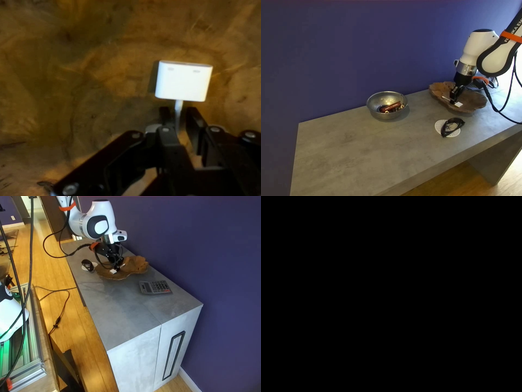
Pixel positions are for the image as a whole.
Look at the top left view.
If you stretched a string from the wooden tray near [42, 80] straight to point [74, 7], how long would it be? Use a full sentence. Measured point to point, the wooden tray near [42, 80] and point [74, 7] are 2.2 inches apart.
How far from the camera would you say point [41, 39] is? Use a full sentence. Seen from the camera, point [41, 39] lies at a depth of 5.1 inches.
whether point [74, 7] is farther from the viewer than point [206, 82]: no
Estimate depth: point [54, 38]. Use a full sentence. From the lens, point [54, 38] is about 5.2 inches away.
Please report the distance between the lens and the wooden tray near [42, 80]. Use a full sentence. The distance from the camera to the wooden tray near [42, 80] is 5.8 inches.
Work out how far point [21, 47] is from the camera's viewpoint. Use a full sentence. As far as I can tell, point [21, 47] is 5.1 inches from the camera.
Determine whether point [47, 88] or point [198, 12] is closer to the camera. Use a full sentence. Comparing point [47, 88] and point [198, 12], the smaller distance from the camera belongs to point [198, 12].
